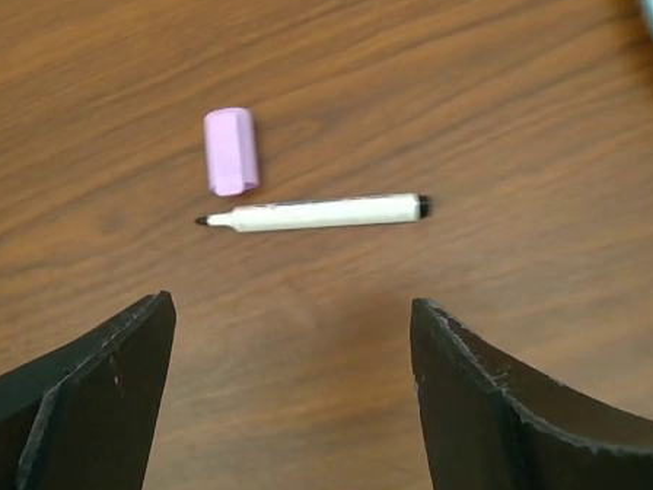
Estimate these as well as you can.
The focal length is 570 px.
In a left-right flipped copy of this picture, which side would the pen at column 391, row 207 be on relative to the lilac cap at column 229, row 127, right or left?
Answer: left
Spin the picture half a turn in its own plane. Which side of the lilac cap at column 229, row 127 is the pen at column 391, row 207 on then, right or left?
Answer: left
